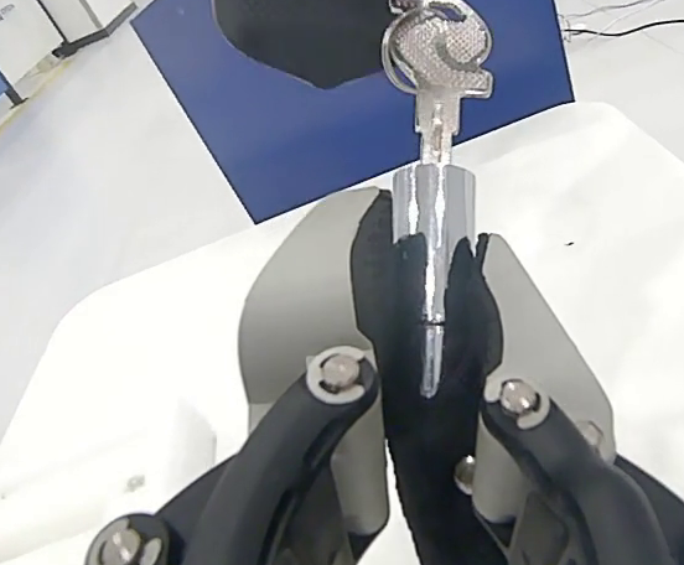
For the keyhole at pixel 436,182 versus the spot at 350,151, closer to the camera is the keyhole at pixel 436,182.
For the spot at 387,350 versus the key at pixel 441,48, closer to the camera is the spot at 387,350.
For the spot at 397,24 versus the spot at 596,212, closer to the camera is the spot at 397,24.
